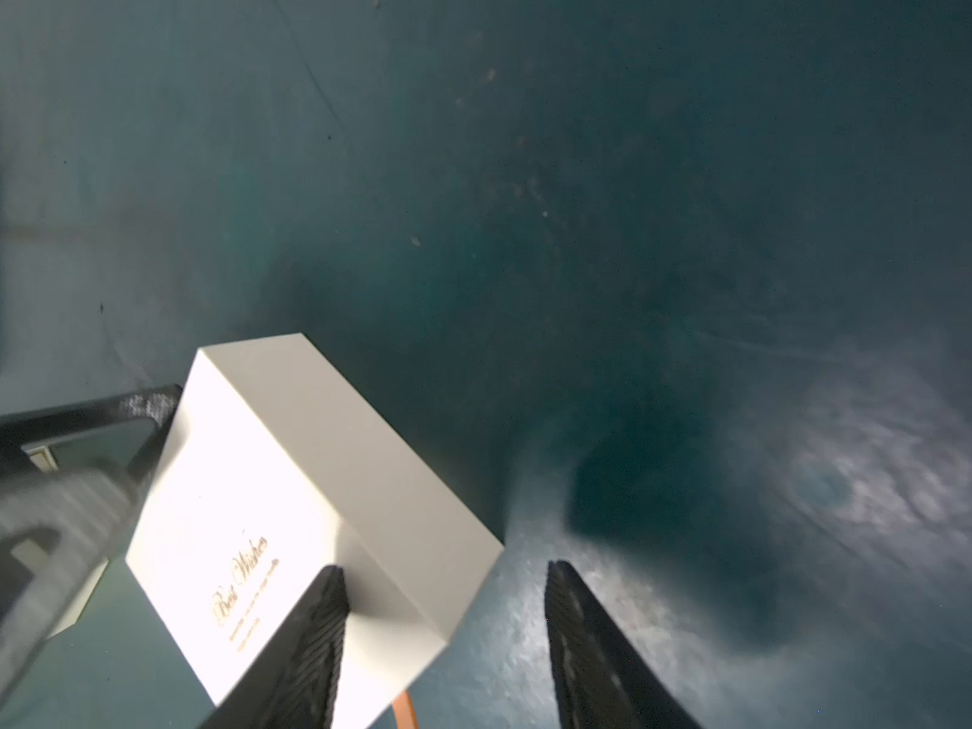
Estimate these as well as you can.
**Please tell me the depth of the box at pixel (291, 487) as seen from the camera. Measure in cm. Round it. Leave out the unit.**
10

**For this frame, decide whether the end effector is aligned with the box to within 2 cm.**
nope

